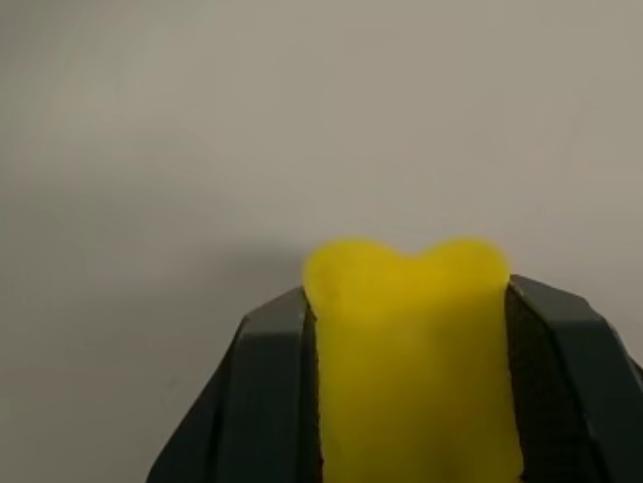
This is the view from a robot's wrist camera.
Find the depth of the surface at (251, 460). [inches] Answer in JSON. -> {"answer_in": 2.5}
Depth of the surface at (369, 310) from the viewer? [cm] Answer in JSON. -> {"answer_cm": 9.4}
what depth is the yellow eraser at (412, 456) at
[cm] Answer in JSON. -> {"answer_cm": 8.4}
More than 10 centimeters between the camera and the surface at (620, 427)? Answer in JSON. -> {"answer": false}
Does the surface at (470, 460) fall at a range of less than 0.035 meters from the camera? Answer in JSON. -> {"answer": false}
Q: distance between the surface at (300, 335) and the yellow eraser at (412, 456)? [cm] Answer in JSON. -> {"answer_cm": 1.9}
